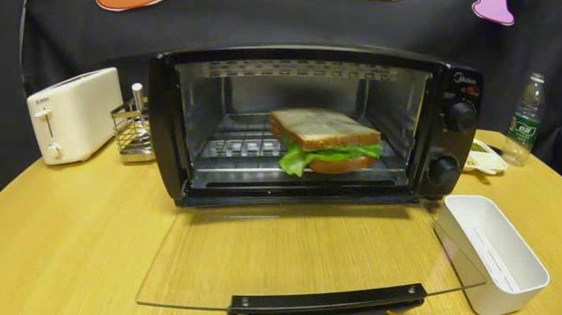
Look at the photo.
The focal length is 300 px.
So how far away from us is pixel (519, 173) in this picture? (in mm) 410 mm
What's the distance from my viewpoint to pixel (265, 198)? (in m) 0.313 m
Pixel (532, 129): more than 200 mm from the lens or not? yes
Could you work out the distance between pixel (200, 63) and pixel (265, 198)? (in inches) 6.8 in
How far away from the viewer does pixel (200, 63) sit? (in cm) 25.1 cm
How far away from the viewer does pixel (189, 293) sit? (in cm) 21.1 cm
